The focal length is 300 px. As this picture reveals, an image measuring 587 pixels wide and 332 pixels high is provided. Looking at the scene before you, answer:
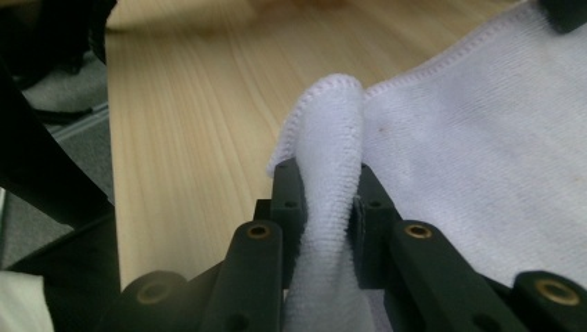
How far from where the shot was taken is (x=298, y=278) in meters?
0.08

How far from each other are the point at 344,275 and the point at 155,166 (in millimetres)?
112

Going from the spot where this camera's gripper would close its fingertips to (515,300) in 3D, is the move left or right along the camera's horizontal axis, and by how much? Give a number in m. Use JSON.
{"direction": "right", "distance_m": 0.033}

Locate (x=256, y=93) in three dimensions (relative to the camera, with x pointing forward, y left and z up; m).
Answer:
(0.164, 0.020, 0.039)

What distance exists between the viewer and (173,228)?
131 mm

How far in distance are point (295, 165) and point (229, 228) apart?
4.4 cm

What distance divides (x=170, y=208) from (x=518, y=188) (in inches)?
5.86

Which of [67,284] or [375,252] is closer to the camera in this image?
[375,252]

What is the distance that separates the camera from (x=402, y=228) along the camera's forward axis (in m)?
0.07

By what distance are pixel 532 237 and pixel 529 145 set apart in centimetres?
5.1

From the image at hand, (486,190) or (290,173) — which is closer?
(290,173)

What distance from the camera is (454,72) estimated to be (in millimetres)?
155

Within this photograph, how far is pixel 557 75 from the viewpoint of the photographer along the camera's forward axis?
14.8cm

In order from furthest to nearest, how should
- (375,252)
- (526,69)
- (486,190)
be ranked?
(526,69), (486,190), (375,252)

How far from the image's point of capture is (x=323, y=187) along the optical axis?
0.09 meters

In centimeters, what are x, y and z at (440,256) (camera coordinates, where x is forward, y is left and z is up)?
(6.0, -3.0, -1.8)

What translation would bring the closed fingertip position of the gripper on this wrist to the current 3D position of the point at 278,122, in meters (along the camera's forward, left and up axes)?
(0.038, 0.016, 0.028)

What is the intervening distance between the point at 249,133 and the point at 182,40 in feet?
0.33

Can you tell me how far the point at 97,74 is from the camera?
1326 mm

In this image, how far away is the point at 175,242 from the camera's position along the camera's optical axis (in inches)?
5.03

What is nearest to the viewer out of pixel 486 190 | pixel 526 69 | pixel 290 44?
pixel 486 190

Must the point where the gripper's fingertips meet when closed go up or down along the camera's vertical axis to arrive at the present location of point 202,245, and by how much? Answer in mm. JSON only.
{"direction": "down", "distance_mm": 27}

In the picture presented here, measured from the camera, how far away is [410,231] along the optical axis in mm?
70

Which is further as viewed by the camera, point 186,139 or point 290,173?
point 186,139

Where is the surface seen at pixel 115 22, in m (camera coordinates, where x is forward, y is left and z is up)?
(0.232, 0.138, 0.111)

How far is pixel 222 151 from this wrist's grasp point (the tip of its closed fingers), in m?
0.06

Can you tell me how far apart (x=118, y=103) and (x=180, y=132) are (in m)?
0.06
